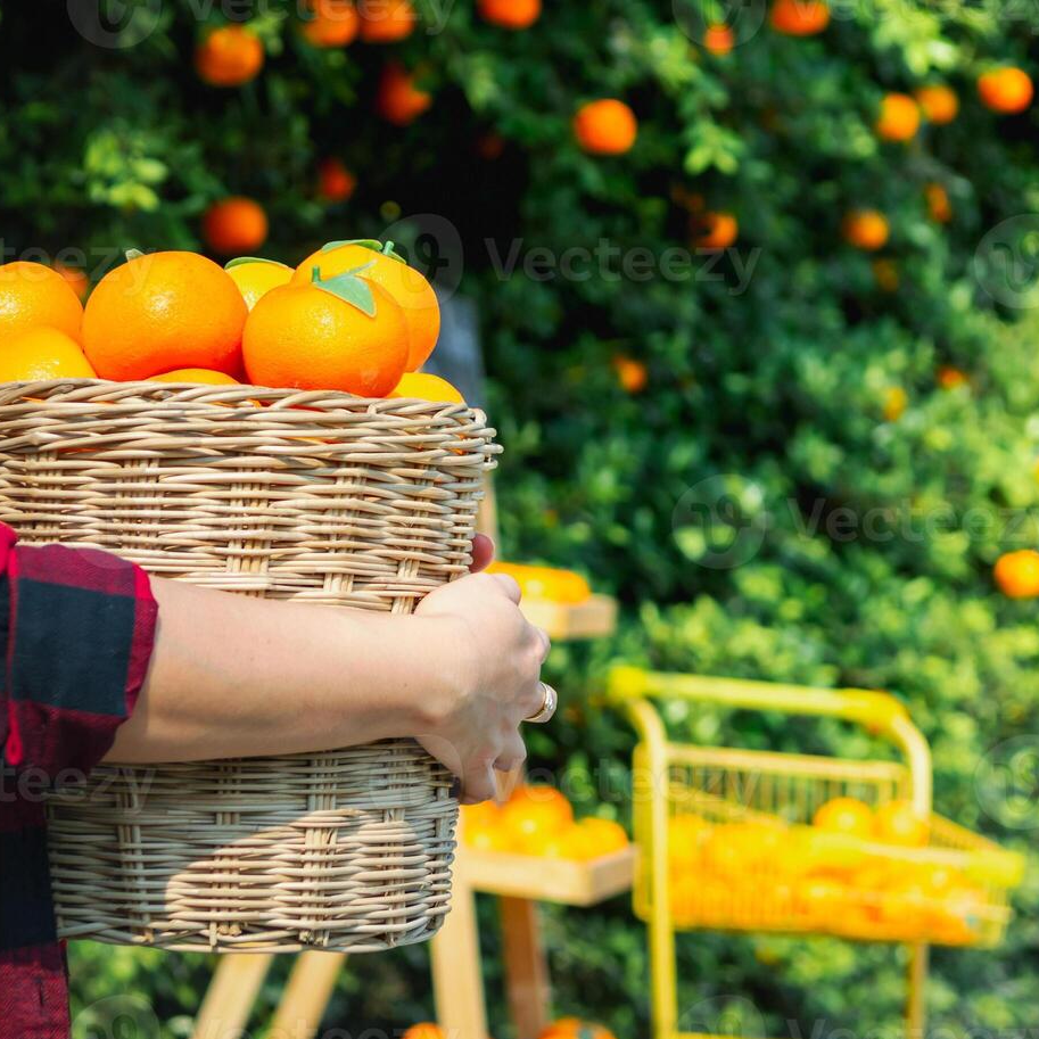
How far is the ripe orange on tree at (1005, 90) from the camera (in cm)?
352.5
